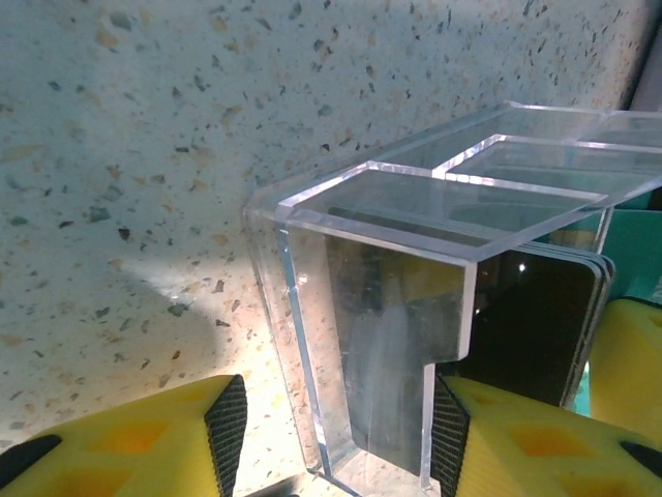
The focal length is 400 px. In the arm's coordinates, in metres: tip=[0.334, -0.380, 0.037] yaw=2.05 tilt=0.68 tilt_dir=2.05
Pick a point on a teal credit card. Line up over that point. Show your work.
Teal credit card: pixel (637, 228)
Where the gripper would land: (284, 345)
Gap right in the image ≈ 0.060 m
Gap up in the image ≈ 0.037 m
Image right, in the arm's axes = (cos(yaw), sin(yaw)) = (cos(2.05), sin(2.05)) = (-0.461, 0.887)
Image up, in the arm's axes = (-sin(yaw), cos(yaw)) = (-0.887, -0.461)
Move = gap right × image right + gap up × image up = 0.060 × (-0.461, 0.887) + 0.037 × (-0.887, -0.461) = (-0.060, 0.036) m
New position = tip + move = (0.334, -0.380) + (-0.060, 0.036) = (0.274, -0.344) m
Distance to move = √((-0.060)² + 0.036²) = 0.070 m
Lined up before the move (within 0.02 m)? 0.070 ≥ 0.02, so no
